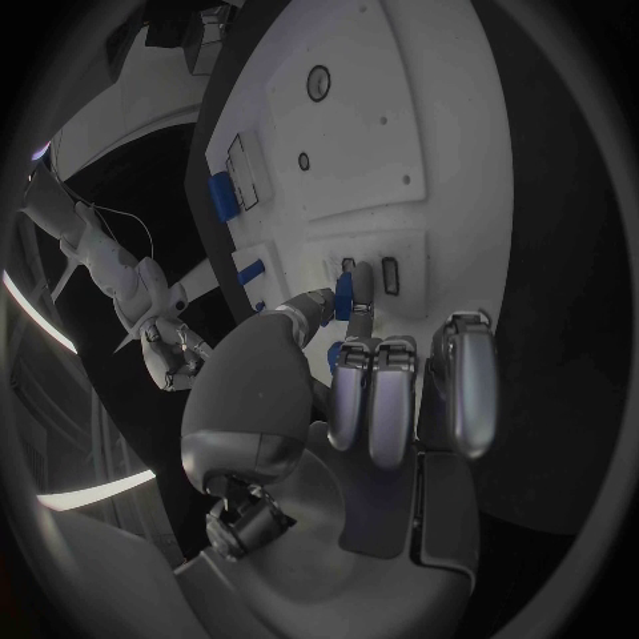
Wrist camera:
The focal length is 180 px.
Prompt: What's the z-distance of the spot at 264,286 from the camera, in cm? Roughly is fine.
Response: about 27cm

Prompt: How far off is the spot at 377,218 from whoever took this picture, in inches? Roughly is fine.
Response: about 5in

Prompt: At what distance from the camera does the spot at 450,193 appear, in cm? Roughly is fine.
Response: about 8cm

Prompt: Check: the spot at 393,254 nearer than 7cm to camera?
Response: no

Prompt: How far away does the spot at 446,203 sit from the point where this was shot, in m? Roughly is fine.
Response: about 0.08m

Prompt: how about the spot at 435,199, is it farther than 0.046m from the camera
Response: yes

